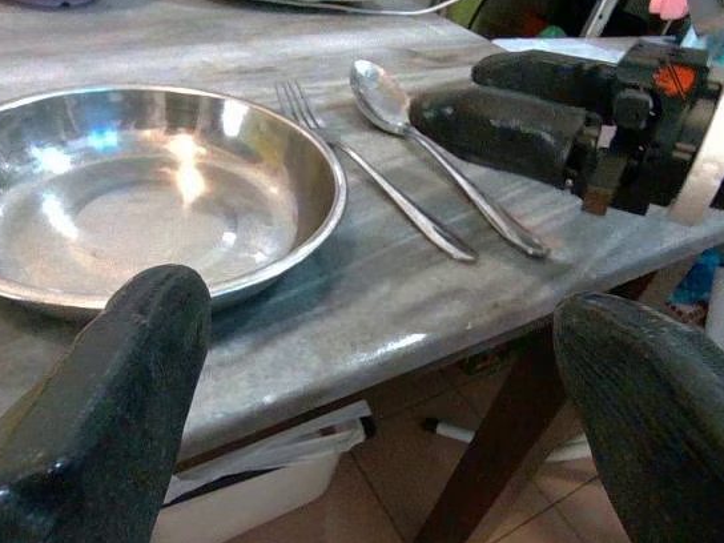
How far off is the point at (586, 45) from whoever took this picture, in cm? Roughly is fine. 62 centimeters
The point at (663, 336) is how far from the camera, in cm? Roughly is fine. 8 centimeters
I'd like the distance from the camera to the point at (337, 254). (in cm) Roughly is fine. 24 centimeters
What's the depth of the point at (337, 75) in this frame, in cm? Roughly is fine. 41 centimeters
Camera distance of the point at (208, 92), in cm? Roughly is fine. 27 centimeters
